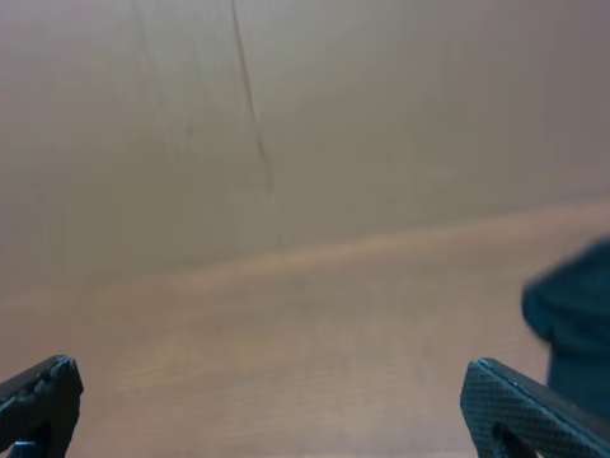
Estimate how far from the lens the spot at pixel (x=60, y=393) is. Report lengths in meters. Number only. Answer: 0.083
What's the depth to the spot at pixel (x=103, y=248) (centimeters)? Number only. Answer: 67.5
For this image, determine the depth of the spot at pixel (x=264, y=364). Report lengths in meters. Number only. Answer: 0.430
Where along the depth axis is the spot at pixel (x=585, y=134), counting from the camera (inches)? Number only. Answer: 23.5
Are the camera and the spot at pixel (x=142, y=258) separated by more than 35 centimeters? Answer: Yep.
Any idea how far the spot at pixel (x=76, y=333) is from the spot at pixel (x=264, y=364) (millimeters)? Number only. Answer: 316
